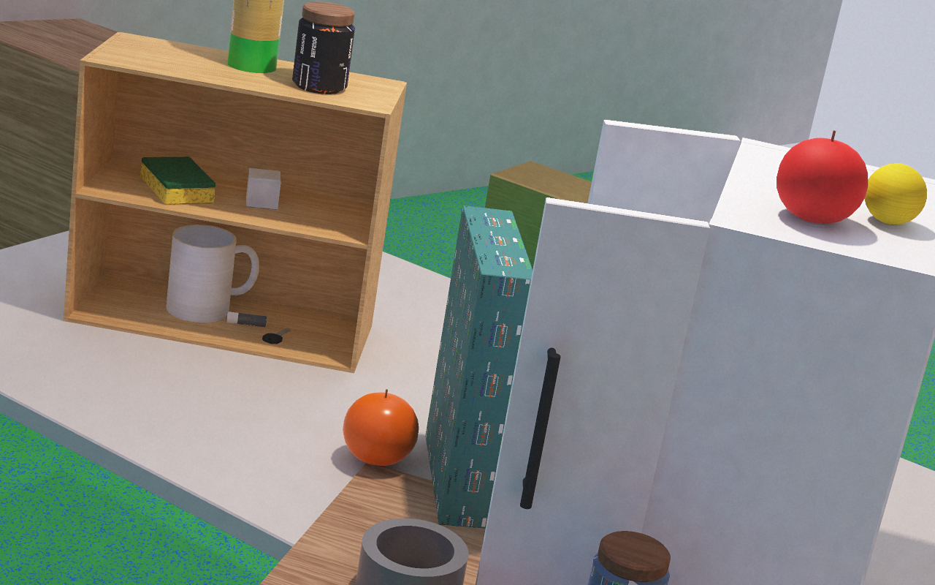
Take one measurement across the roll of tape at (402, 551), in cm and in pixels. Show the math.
Actual size ≈ 10.5 cm
Edge pixels: (360, 551), (467, 551)
Apparent size = 467 - 360 = 107 px
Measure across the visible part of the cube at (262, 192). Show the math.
Actual size ≈ 4.7 cm
Edge pixels: (261, 207), (265, 170)
Apparent size = √((265 - 261)² + (207 - 170)²) = 37 px
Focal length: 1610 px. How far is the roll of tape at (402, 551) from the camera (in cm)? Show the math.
Distance from the camera = focal length · actual size / apparent size = 1610 · 10.5 / 107 = 158.0 cm
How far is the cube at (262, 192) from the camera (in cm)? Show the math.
Distance from the camera = focal length · actual size / apparent size = 1610 · 4.7 / 37 = 204.5 cm
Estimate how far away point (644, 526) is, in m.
1.53
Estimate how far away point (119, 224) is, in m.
2.12
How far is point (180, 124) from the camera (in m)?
2.06
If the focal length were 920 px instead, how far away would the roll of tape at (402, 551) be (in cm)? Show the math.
Distance from the camera = focal length · actual size / apparent size = 920 · 10.5 / 107 = 90.3 cm
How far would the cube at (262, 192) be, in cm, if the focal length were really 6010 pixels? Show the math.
Distance from the camera = focal length · actual size / apparent size = 6010 · 4.7 / 37 = 763.4 cm
